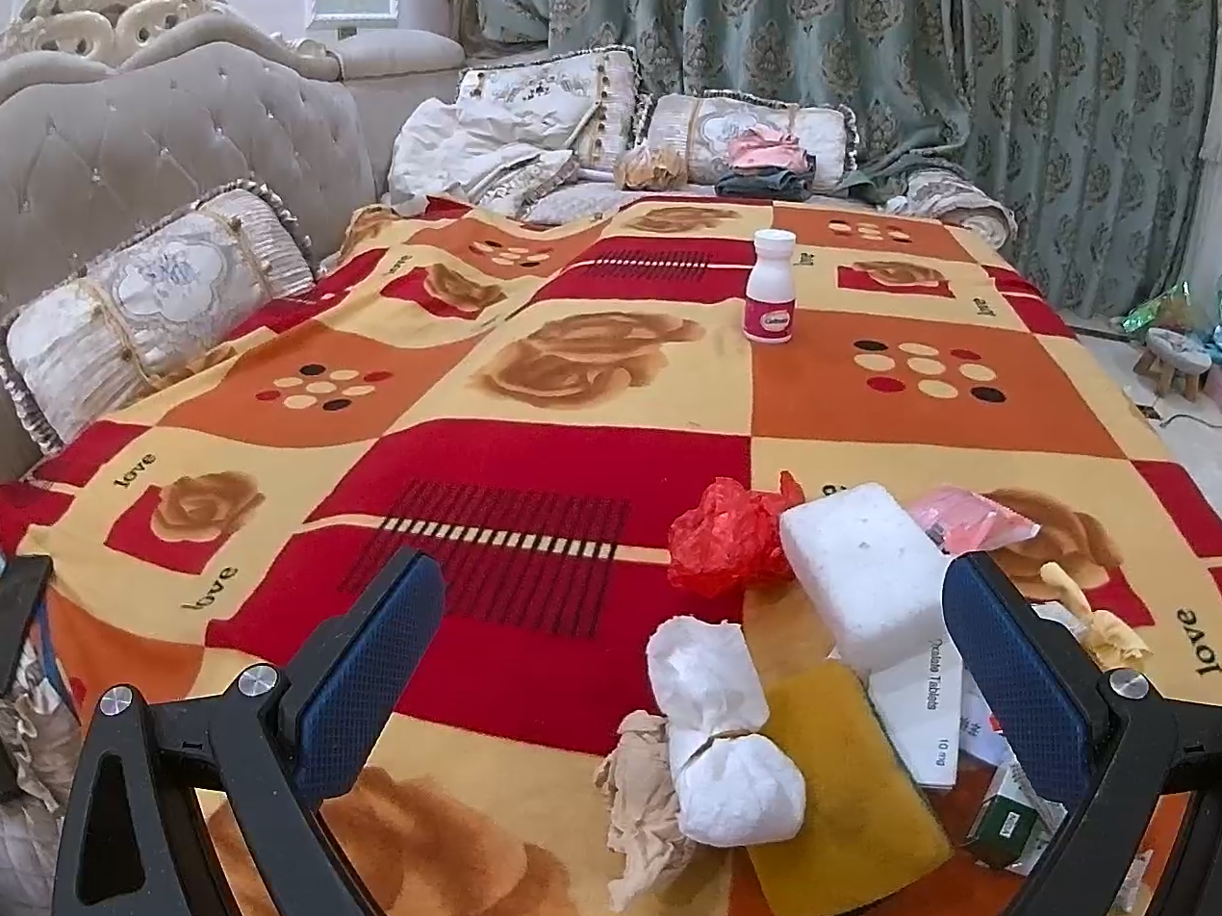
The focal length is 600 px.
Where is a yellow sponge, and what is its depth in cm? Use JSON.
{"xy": [871, 836], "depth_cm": 15.3}
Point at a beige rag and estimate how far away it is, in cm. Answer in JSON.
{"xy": [635, 776], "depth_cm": 18.3}
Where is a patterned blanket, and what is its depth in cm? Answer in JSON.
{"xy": [501, 397], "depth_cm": 46.9}
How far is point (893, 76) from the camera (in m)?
1.644
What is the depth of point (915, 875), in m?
0.141
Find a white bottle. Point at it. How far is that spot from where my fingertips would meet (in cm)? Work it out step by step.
Where the fingertips would meet: at (694, 550), depth ≈ 13.1 cm
White bottle: at (769, 289), depth ≈ 55.0 cm
Ahead = object depth - fingertip depth = 55.0 - 13.1 = 41.9 cm
Right of the fingertips ≈ 7.0 cm
Down from the fingertips ≈ -13.4 cm
Total distance = √(ahead² + right² + down²) = √(41.9² + 7.0² + (-13.4)²) = 44.5 cm
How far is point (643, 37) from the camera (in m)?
1.728
